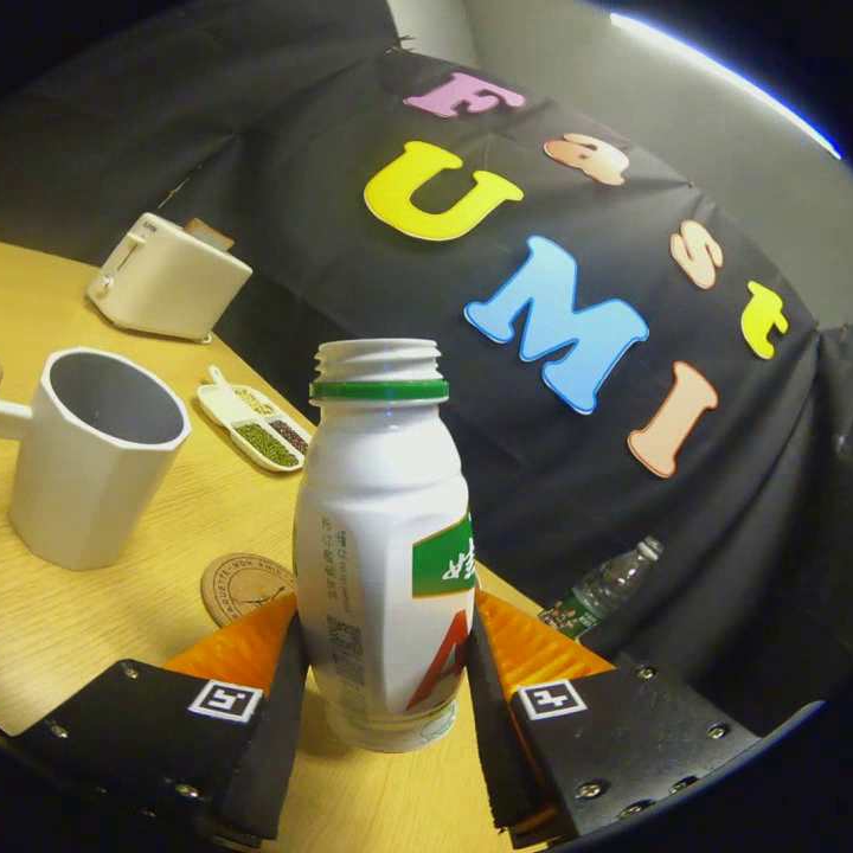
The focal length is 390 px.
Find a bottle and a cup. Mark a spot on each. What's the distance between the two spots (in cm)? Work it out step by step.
Bottle: pixel (386, 570), depth: about 9.0 cm
Cup: pixel (102, 392), depth: about 17.3 cm
Gap across the image: about 17.5 cm
Depth gap = 17.3 - 9.0 = 8.3 cm
Straight-line distance = sqrt(gap across the image^2 + depth gap^2) = sqrt(17.5^2 + 8.3^2) = 19.4 cm
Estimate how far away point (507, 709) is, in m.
0.07
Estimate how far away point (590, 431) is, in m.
0.72
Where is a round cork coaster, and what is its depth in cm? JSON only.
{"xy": [244, 582], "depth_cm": 23.8}
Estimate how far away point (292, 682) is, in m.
0.08
